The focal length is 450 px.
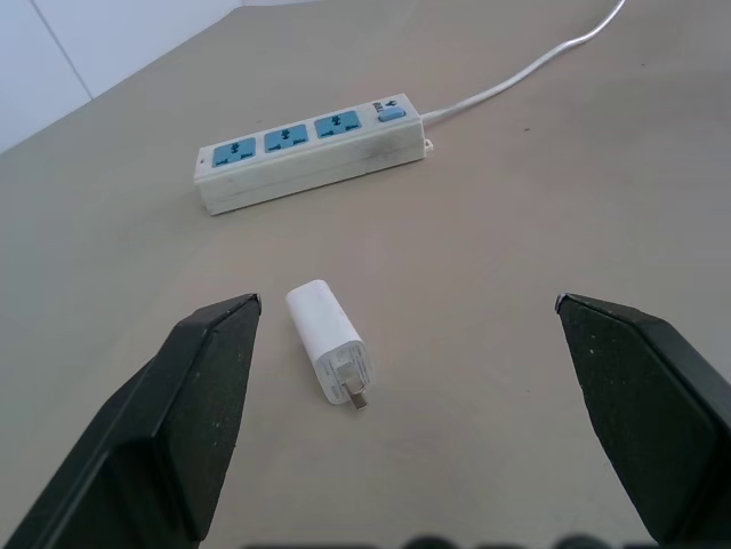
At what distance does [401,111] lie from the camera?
32.8 cm

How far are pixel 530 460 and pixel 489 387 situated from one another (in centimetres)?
3.6

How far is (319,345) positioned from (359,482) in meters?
0.057

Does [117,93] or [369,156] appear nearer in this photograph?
[369,156]

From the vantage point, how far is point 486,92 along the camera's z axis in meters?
0.399

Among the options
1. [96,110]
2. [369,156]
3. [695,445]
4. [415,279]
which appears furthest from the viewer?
[96,110]

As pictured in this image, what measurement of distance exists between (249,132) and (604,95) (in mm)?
321

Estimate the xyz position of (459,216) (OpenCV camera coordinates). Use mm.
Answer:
(60, -38, 290)

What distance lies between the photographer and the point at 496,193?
29.9 centimetres

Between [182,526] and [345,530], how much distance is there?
0.116m

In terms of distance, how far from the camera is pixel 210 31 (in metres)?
0.793

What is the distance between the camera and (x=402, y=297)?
24.7 cm

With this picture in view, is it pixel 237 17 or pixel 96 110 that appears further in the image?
pixel 237 17

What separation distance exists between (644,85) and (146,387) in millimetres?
436

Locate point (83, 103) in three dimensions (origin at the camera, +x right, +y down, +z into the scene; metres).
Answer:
(-0.398, -0.244, 0.626)

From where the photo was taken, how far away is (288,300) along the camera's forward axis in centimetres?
21.9

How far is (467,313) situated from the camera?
23.1 centimetres

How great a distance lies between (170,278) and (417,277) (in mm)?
168

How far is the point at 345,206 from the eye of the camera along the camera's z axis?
0.322 m

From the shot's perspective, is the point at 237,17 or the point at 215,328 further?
the point at 237,17

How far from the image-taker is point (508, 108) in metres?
0.382

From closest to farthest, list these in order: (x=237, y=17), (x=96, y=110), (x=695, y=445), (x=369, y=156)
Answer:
(x=695, y=445), (x=369, y=156), (x=96, y=110), (x=237, y=17)

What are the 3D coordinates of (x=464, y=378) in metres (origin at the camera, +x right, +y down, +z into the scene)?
(0.045, 0.046, 0.205)
